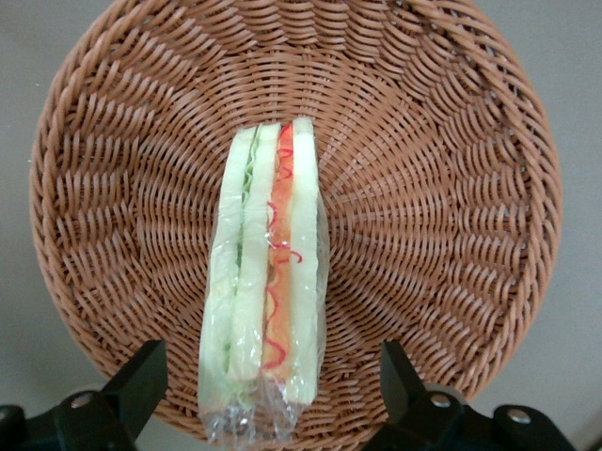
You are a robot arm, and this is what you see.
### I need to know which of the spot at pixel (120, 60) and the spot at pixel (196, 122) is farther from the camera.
I think the spot at pixel (196, 122).

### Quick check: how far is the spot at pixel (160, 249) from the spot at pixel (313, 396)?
Around 15.9 cm.

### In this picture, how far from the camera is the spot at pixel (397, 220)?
Estimated at 23.4 cm.

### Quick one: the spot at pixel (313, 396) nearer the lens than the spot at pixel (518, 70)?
Yes.

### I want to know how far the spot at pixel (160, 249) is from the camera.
Somewhere near 25.3 cm.

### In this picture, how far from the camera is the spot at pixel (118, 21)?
Around 18.0 cm.

